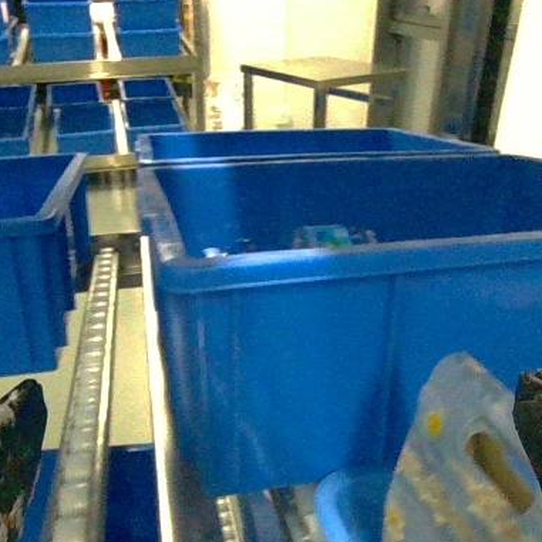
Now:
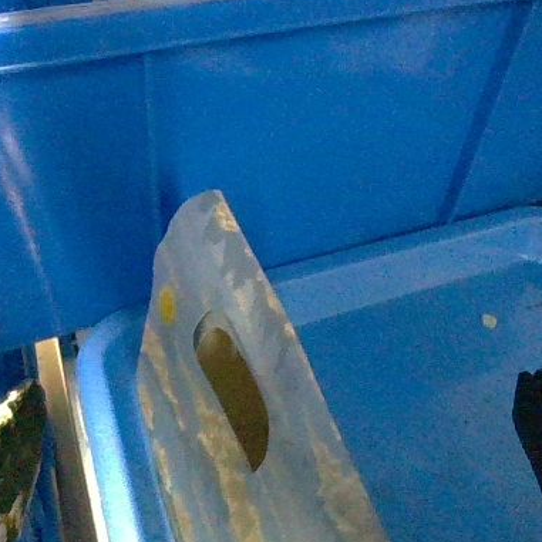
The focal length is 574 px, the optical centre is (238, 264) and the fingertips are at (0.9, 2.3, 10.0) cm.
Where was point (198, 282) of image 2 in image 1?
[462, 403]
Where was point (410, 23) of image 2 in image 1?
out of view
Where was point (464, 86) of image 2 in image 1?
out of view
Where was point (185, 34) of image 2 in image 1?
[422, 264]
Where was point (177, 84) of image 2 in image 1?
[412, 296]
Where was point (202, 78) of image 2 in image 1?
[427, 294]
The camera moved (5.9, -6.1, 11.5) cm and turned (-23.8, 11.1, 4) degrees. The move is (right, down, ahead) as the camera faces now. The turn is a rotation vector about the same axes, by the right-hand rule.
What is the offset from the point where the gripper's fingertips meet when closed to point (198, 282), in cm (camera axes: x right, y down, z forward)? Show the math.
In image 1: (462, 403)
Lens distortion: small
Without the rotation = (462, 403) rotated by (23.8, -11.1, -4) degrees = (339, 148)
Shift in x = 339 − 198 = 141 px
Pixels from centre = 339 − 238 = 101 px
Depth = (focal length × move right − pixels from centre × move ahead) / shift = (574 × 5.9 − 101 × 11.5) / 141 = (3386.6 − 1161.5) / 141 = 2225.1 / 141 = 15.8 cm
Right of the camera = (x − centre x) × depth / focal length = (198 − 238) × 15.8 / 574 = -1.1 cm
Down from the camera = (y − centre y) × depth / focal length = (282 − 264) × 15.8 / 574 = 0.5 cm
From the fingertips = (right, down, depth) − fingertips = (-1.1, 0.5, 15.8) − (0.9, 2.3, 10.0) = (-2.0, -1.8, 5.8) cm
Between the fingers? no
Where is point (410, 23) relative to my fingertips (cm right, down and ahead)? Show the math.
In image 1: out of view, so can't triangulate
Estimated depth ≈ 25.1 cm
Right of the camera = (x − centre x) × depth / focal length = (410 − 238) × 25.1 / 574 = 7.5 cm
Down from the camera = (y − centre y) × depth / focal length = (23 − 264) × 25.1 / 574 = -10.5 cm
From the fingertips = (right, down, depth) − fingertips = (7.5, -10.5, 25.1) − (0.9, 2.3, 10.0) = (6.6, -12.8, 15.1) cm
Between the fingers? no
